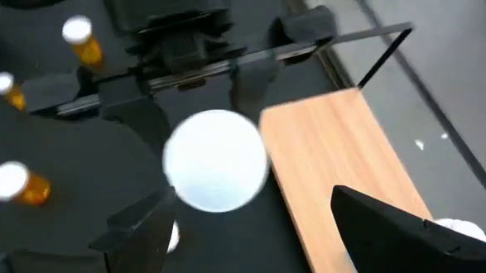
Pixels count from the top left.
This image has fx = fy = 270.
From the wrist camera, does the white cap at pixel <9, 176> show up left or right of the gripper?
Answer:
Left.
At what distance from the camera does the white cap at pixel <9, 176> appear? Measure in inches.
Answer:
13.7 in.
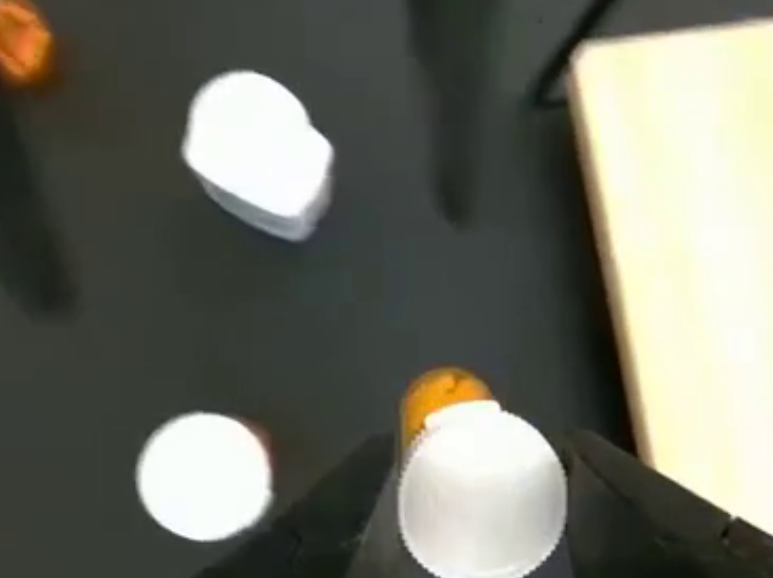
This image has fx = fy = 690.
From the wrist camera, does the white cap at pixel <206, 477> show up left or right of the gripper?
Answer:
Left.
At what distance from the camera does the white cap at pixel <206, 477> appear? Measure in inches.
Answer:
9.8 in.
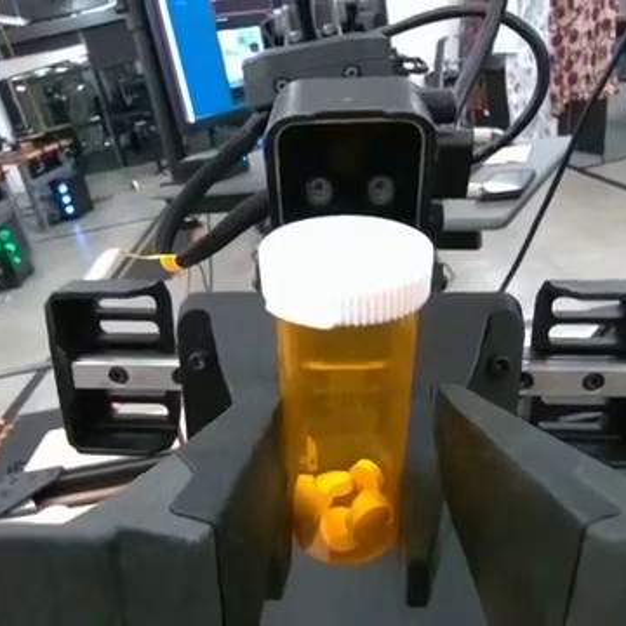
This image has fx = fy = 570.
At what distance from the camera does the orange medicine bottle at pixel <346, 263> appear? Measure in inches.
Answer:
3.3 in.
